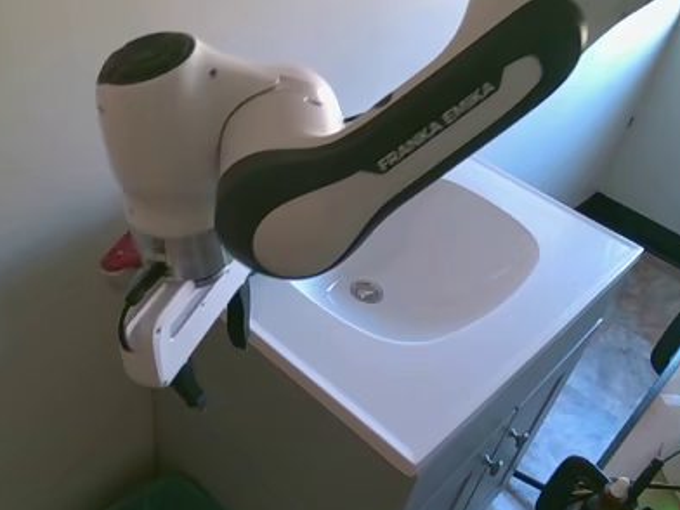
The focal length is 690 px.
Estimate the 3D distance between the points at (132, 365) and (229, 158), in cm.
20.3
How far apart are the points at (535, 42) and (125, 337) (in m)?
0.361
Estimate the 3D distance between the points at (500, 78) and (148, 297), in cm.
31.1
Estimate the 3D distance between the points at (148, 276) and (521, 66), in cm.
31.6
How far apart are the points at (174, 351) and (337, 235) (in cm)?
21.2
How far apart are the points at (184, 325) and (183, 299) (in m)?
0.027
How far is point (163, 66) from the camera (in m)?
0.461
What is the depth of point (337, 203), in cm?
43.7
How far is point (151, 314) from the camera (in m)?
0.548
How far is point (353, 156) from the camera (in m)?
0.426
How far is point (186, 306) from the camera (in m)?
0.591
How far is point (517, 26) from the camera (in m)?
0.405
